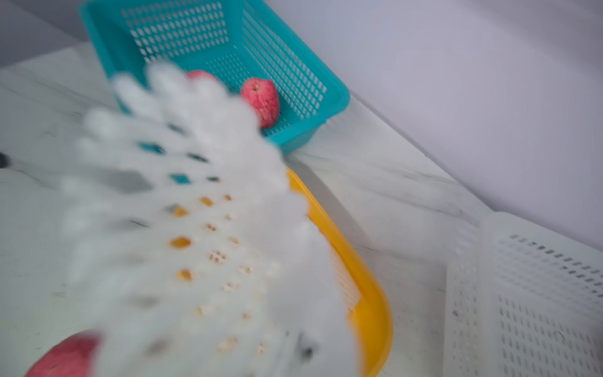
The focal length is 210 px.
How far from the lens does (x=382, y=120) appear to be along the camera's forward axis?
463 millimetres

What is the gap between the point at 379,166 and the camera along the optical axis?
37.9cm

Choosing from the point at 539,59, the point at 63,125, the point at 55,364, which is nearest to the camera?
the point at 55,364

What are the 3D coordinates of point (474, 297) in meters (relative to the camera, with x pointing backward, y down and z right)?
(-0.230, 0.115, 0.193)

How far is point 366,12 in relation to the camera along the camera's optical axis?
375 millimetres

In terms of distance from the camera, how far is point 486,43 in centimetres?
28.9

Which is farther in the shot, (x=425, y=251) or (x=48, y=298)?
(x=425, y=251)

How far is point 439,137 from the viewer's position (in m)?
0.40

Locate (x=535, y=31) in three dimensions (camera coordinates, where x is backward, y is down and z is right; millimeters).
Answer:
(-253, -171, 286)

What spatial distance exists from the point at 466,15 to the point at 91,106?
0.59m

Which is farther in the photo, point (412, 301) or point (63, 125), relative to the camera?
point (63, 125)

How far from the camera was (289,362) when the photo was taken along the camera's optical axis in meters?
0.06

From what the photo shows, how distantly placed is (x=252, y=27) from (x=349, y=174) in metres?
0.32

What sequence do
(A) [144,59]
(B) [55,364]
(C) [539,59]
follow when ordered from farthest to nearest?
(A) [144,59]
(C) [539,59]
(B) [55,364]

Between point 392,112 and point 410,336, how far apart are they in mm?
367

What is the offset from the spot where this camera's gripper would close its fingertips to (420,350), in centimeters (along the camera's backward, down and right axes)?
(-17.0, 14.4, 15.3)

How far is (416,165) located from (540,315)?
258 millimetres

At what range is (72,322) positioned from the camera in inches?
9.07

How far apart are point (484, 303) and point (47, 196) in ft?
1.72

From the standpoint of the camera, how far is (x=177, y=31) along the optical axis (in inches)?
15.41

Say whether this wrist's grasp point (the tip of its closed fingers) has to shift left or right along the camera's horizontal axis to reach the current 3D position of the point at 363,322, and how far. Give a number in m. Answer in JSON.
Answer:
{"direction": "right", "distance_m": 0.073}

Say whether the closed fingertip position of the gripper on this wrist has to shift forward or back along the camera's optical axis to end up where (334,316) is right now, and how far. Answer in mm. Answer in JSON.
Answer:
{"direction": "back", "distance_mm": 18}

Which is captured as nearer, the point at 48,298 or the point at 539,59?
the point at 48,298

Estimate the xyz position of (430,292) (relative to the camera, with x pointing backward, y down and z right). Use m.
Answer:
(-0.297, 0.142, 0.187)

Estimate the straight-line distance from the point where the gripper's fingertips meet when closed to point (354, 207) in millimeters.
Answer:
258

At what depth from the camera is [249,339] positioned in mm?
83

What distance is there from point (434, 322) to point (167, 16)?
24.17 inches
